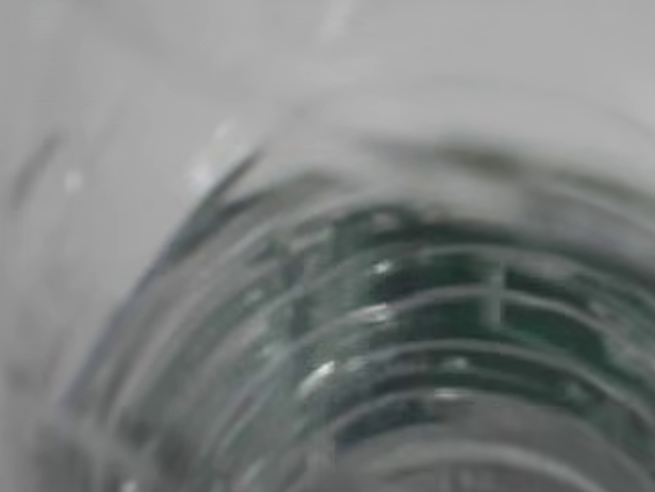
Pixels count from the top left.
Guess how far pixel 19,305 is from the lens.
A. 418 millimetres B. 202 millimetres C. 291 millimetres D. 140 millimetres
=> B.
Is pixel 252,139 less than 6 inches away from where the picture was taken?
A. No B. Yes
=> A.
